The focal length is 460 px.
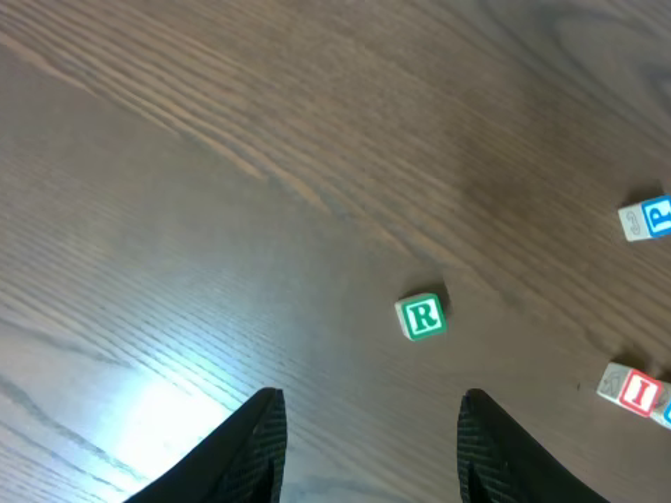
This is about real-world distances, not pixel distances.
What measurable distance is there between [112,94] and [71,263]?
0.142 m

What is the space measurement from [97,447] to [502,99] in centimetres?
44.1

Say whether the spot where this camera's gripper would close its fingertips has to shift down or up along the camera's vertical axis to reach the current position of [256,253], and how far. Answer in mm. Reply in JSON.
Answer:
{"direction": "up", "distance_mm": 32}

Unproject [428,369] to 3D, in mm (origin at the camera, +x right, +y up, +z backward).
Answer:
(78, -98, -373)

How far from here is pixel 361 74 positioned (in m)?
0.389

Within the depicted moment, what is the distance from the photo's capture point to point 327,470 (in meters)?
0.367

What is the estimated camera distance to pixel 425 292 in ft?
1.233

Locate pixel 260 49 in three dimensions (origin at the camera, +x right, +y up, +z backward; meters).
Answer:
(-0.063, 0.172, -0.390)

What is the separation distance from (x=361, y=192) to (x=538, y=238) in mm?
158

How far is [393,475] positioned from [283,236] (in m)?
0.216

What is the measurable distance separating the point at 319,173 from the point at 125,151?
160 mm

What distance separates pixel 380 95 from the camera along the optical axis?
1.273ft

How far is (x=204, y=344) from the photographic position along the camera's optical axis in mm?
373

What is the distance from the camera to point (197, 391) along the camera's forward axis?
371 millimetres

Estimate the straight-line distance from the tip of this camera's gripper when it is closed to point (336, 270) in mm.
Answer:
283

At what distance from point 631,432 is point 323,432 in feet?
0.864

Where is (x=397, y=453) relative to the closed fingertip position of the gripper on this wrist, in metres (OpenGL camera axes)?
(0.045, -0.132, -0.273)

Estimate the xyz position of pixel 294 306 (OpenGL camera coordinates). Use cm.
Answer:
(-3.3, -4.5, -37.5)

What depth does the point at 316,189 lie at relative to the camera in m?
0.382

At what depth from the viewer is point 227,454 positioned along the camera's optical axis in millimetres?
67

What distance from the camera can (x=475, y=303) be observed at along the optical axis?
0.376m

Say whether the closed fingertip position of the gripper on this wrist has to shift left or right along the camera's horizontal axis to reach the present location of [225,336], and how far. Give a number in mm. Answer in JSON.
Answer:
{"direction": "left", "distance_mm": 94}
